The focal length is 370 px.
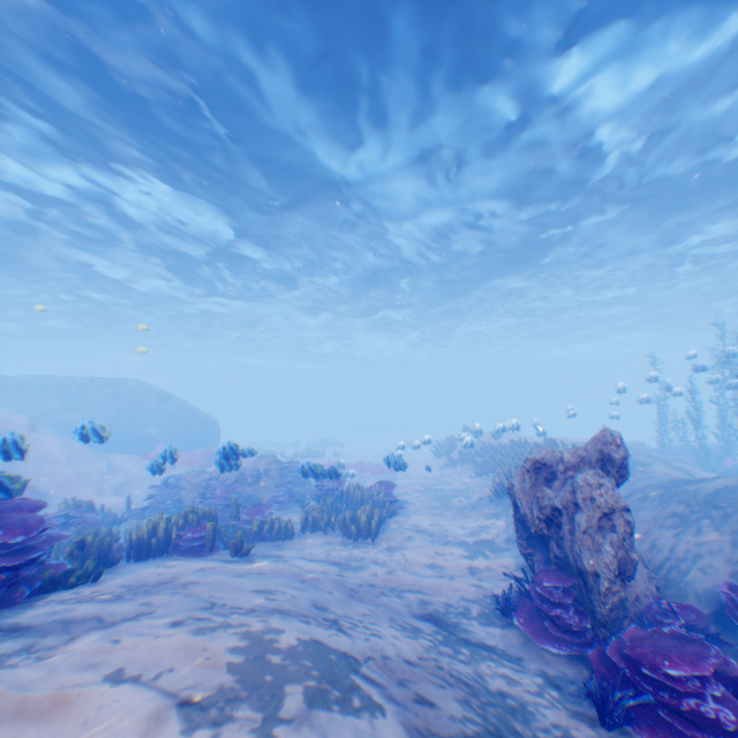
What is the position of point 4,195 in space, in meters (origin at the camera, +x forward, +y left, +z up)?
(15.41, 15.24, 7.25)

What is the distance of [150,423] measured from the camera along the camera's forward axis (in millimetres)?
25547

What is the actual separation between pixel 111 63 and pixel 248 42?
12.6 ft

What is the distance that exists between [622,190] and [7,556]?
2147 centimetres

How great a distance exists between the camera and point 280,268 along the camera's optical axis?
23375 mm

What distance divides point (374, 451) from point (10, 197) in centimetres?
2734

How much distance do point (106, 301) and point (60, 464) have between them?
18395 millimetres

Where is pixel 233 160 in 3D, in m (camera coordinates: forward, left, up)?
(13.59, 4.99, 7.66)

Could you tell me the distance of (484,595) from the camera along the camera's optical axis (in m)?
6.71

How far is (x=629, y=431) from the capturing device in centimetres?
6128

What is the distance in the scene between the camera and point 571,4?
28.1ft

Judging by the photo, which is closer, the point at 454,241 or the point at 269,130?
the point at 269,130

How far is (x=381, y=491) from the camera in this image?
12.4 m

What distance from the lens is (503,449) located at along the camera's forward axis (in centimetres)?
1692

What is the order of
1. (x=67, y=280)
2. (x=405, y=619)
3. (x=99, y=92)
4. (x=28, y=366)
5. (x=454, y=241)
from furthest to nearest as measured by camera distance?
(x=28, y=366) → (x=67, y=280) → (x=454, y=241) → (x=99, y=92) → (x=405, y=619)

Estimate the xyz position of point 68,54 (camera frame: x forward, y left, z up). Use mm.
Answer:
(9547, 7772, 8130)

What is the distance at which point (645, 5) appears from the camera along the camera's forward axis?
8.62 m

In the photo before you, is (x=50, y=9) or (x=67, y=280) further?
(x=67, y=280)

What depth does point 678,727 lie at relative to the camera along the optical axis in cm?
363

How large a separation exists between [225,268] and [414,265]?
39.1 ft

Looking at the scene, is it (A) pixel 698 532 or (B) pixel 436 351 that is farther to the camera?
(B) pixel 436 351

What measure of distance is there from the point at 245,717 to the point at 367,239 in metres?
19.8

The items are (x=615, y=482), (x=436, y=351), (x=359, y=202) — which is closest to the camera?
(x=615, y=482)
